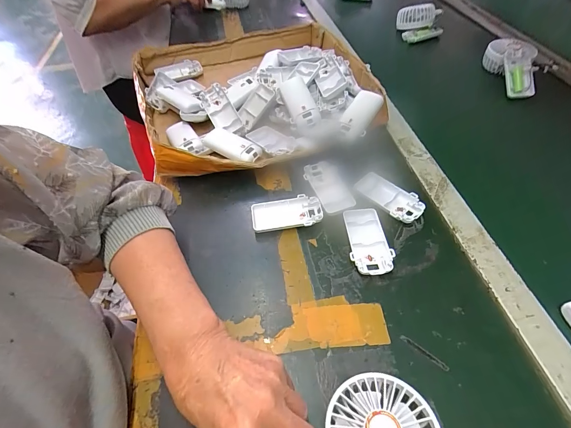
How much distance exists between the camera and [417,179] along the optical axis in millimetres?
463

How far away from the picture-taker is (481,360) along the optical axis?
30.6 centimetres

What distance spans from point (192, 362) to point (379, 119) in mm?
413

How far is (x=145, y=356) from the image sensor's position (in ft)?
1.032

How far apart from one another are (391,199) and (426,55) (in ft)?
1.768

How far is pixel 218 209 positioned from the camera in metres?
0.447

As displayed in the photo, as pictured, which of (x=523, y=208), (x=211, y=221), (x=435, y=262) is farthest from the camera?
(x=523, y=208)

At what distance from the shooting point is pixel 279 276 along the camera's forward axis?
0.369m

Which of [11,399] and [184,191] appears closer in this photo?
[11,399]

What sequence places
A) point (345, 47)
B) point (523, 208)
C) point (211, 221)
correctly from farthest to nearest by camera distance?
point (523, 208), point (345, 47), point (211, 221)

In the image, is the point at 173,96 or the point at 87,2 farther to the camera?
the point at 87,2

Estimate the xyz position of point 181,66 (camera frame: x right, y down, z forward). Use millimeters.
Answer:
(-216, -308, 632)

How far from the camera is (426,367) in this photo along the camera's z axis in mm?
305

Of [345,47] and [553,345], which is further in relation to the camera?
[345,47]

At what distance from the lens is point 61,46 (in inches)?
76.32

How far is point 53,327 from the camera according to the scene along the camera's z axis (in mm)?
221

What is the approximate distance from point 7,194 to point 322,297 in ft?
0.980

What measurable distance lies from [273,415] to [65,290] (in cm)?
17.7

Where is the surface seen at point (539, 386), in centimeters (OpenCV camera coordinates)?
(24.1, 16.3, 28.7)

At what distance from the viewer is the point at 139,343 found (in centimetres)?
32.4

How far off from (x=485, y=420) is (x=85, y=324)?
0.357 metres

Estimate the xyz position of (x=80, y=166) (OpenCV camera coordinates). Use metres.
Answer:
(-0.181, -0.042, 0.267)

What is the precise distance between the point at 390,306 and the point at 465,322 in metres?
0.079
